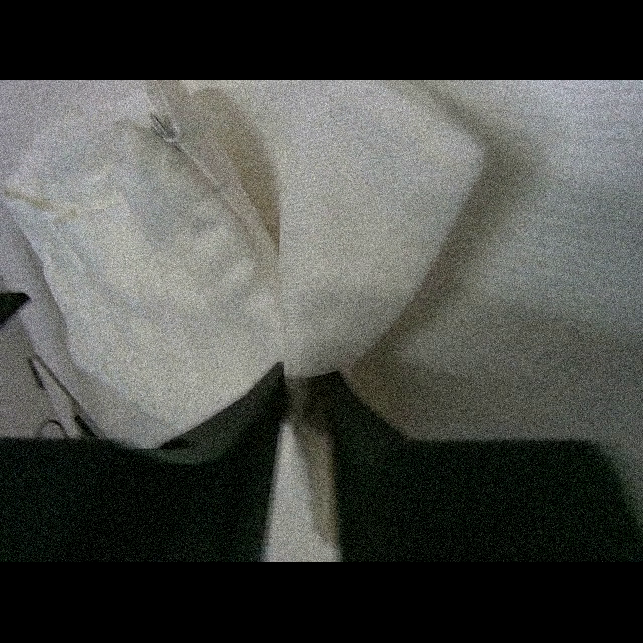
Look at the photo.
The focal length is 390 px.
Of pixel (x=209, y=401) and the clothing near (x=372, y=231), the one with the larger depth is pixel (x=209, y=401).
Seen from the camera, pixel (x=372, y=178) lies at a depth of 4.1 inches.
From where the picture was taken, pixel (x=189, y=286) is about 7.7 inches away.
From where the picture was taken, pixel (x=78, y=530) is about 1.1 inches away.
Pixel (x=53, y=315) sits 21.2 inches from the camera.
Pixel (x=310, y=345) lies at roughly 4.8 inches from the camera.
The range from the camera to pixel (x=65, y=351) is 22.7 inches.
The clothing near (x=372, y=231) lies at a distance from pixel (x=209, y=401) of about 6.3 inches.
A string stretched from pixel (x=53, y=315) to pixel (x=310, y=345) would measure 21.9 inches.
